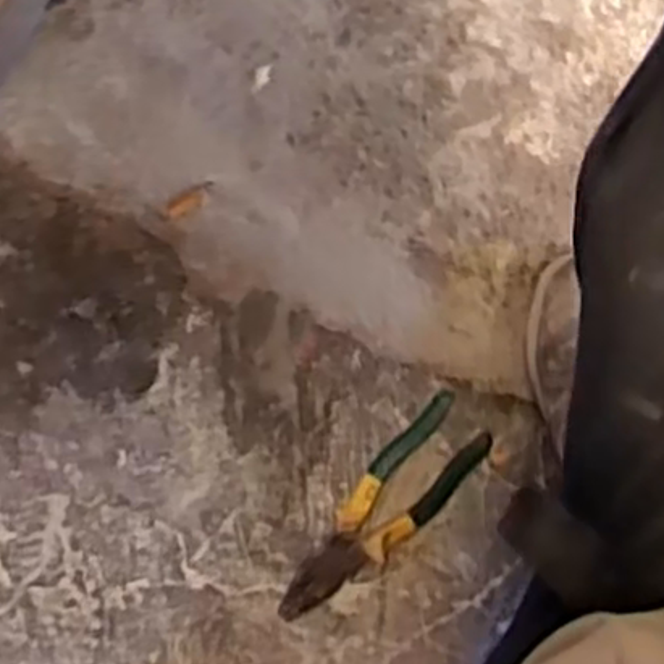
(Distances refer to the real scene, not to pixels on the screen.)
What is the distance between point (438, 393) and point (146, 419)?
0.707ft

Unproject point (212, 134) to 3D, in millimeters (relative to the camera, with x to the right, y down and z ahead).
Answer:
(-88, -145, 782)

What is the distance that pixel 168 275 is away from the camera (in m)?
0.779

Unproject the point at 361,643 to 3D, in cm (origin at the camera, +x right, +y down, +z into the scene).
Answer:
(2.2, 23.1, 80.2)

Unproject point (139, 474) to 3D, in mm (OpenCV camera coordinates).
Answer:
(-139, 103, 778)

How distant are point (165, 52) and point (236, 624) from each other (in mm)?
421

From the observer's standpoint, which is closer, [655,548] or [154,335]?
[655,548]

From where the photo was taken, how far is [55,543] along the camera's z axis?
0.774 m

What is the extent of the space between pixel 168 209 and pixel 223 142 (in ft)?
0.207

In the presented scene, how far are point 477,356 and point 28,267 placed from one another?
1.106 feet

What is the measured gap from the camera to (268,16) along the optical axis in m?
0.783

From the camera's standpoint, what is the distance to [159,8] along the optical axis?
2.544 ft

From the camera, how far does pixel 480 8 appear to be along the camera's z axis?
801 mm

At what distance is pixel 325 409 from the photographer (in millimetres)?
792

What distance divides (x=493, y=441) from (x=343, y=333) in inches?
5.53

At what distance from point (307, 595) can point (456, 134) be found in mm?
357

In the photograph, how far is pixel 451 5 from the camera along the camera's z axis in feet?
2.621

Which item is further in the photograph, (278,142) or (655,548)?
(278,142)

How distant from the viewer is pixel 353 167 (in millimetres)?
791

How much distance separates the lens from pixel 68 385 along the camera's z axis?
76.9 cm
